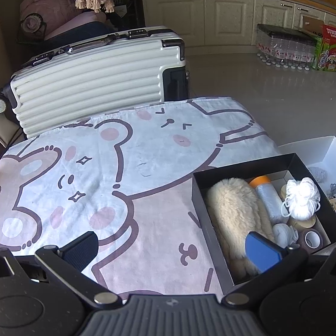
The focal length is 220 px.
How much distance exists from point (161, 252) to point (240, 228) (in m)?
0.128

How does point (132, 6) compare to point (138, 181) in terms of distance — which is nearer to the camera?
point (138, 181)

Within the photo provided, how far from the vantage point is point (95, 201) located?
393 mm

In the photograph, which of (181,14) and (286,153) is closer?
(286,153)

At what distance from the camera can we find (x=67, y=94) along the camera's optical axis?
1.664 ft

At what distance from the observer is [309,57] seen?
1130 millimetres

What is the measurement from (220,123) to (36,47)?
660 millimetres

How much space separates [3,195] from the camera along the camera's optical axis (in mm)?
429

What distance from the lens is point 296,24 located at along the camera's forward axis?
118.2cm

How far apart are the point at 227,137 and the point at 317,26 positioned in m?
1.574

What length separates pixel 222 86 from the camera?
3.345 ft

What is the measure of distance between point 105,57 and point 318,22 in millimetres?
1679

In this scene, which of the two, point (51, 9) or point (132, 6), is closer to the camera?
point (51, 9)

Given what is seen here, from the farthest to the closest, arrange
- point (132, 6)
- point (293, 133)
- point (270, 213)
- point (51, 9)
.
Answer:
point (132, 6), point (293, 133), point (51, 9), point (270, 213)

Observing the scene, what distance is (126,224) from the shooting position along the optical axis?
356 mm

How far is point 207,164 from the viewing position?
43.5 cm

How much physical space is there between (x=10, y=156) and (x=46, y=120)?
0.150m

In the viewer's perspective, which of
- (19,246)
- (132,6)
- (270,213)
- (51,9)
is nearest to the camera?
(270,213)

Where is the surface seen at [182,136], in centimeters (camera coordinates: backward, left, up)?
(-49.9, -3.4, 7.2)

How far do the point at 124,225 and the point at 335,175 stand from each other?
65.6cm

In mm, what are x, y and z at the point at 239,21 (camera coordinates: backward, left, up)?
(-1169, -454, 966)

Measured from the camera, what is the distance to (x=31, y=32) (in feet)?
1.762

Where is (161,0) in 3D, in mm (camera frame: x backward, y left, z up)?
(-1016, 37, 968)
